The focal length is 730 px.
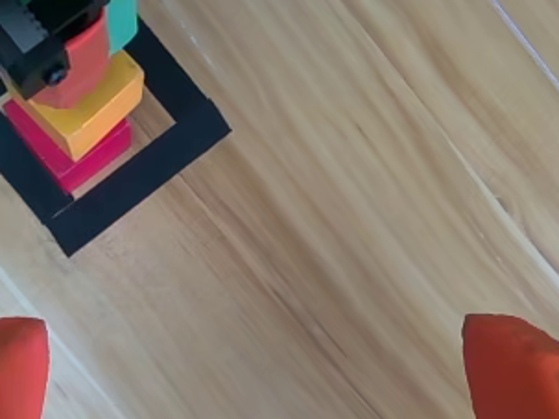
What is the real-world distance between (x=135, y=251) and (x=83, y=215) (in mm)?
31

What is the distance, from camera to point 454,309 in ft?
1.23

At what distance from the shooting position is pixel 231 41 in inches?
14.76

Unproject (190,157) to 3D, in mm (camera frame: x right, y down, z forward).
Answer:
(-44, -25, 362)

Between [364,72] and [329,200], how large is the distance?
0.07 m

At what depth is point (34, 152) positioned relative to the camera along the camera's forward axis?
347mm

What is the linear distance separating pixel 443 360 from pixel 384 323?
37mm

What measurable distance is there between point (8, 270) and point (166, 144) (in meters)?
0.10

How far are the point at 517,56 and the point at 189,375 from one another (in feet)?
0.79

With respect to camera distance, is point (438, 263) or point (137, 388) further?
point (438, 263)

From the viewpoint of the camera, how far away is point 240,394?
1.140ft

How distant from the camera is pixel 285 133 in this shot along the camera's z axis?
0.37 meters

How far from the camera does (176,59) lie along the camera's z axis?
1.208 ft

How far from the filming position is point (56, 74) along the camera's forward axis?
0.18 meters

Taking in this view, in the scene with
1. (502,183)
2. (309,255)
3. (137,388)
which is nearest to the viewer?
(137,388)

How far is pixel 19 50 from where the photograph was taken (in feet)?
0.56

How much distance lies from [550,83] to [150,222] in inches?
8.83

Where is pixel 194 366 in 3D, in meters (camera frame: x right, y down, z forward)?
(-0.041, 0.077, 0.346)

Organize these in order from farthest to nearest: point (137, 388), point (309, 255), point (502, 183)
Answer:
1. point (502, 183)
2. point (309, 255)
3. point (137, 388)

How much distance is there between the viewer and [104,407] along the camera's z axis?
0.33 metres

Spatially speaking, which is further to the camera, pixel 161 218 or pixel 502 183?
pixel 502 183

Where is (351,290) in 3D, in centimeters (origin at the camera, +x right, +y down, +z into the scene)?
(3.6, 4.1, 36.6)
